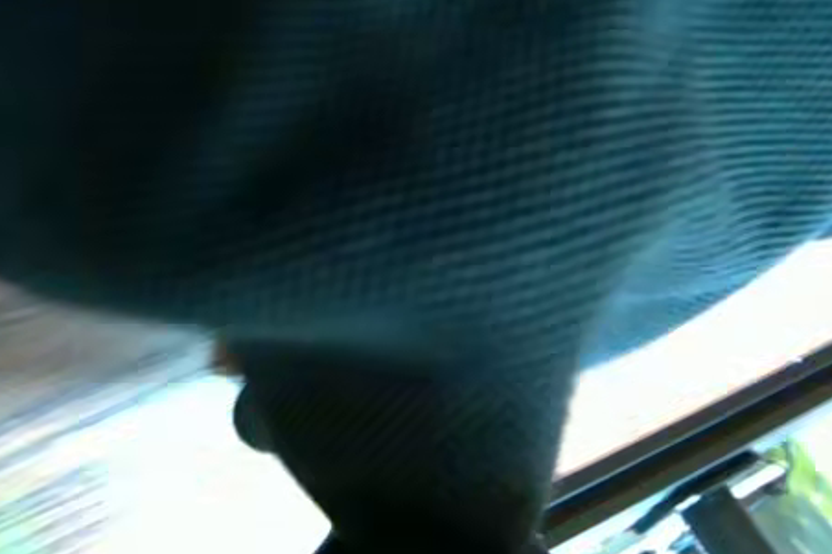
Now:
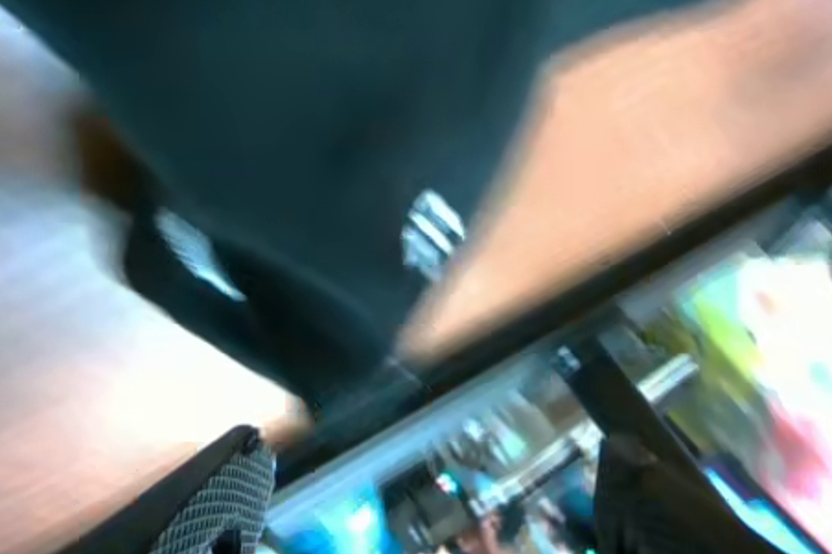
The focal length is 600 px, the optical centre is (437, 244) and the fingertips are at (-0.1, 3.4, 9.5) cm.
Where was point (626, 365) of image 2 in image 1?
[751, 505]
